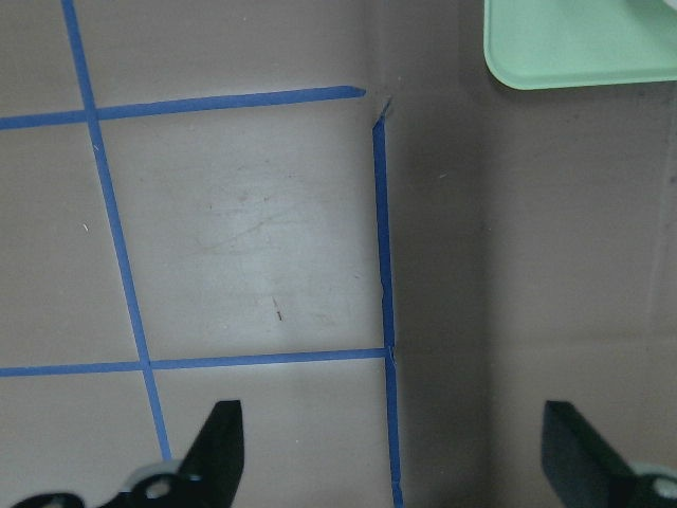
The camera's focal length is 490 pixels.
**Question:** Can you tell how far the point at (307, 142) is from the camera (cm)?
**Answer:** 41.9 centimetres

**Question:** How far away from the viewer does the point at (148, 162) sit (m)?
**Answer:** 0.429 metres

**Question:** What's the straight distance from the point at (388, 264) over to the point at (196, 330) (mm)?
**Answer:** 197 millimetres

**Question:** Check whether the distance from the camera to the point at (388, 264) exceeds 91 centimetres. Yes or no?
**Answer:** no

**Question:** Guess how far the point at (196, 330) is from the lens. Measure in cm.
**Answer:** 47.5 centimetres

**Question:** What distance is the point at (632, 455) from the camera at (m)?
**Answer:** 0.498 metres

